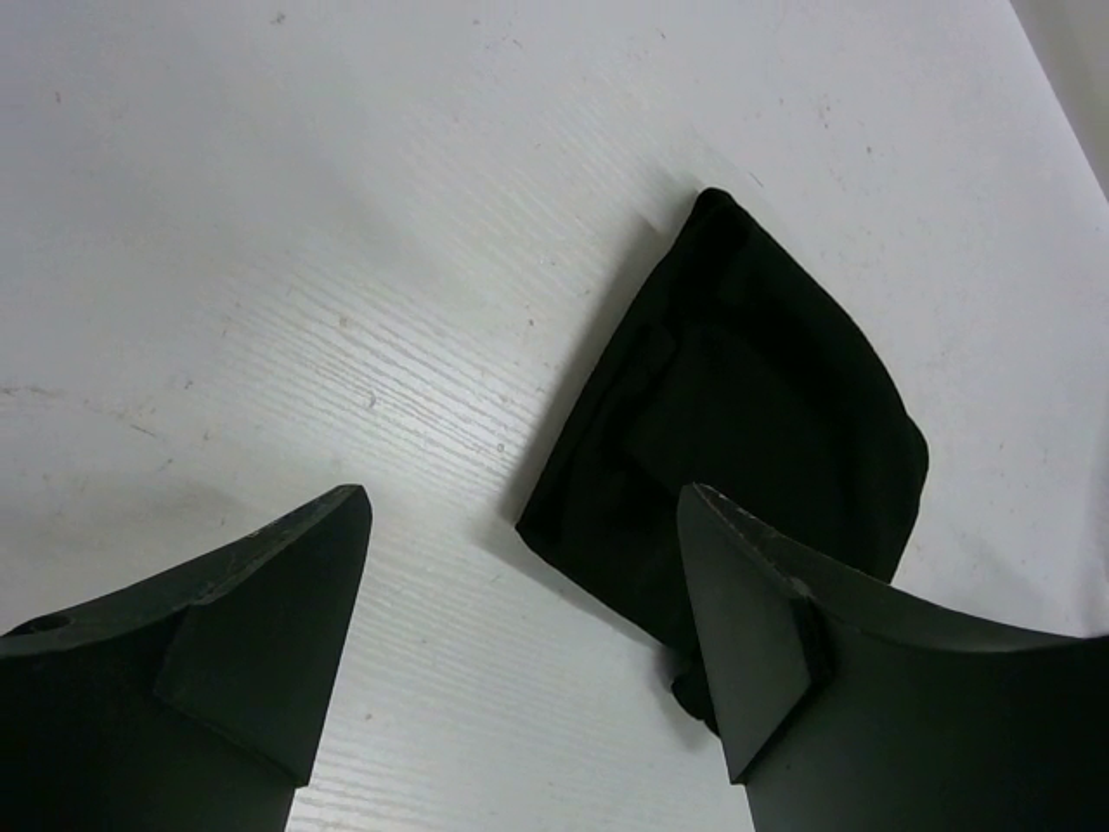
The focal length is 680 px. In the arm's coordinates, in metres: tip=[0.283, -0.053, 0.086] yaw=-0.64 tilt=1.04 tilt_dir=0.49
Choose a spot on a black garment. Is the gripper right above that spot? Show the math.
Black garment: pixel (737, 382)
Going straight down, the gripper lands at: (386, 483)
Offset right in the picture ~ 0.136 m
Offset up in the picture ~ 0.035 m
Picture right, in the arm's axes = (cos(yaw), sin(yaw)) = (cos(-0.64), sin(-0.64)) = (0.802, -0.597)
Picture up, in the arm's axes = (-sin(yaw), cos(yaw)) = (0.597, 0.802)
Move = offset right * picture right + offset up * picture up = 0.136 * (0.802, -0.597) + 0.035 * (0.597, 0.802) = (0.130, -0.053) m
Target = tip + move = (0.283, -0.053) + (0.130, -0.053) = (0.413, -0.106) m
Distance to move = sqrt(0.130**2 + (-0.053)**2) = 0.140 m
Lined up (within 0.02 m)? 0.140 >= 0.02, so no
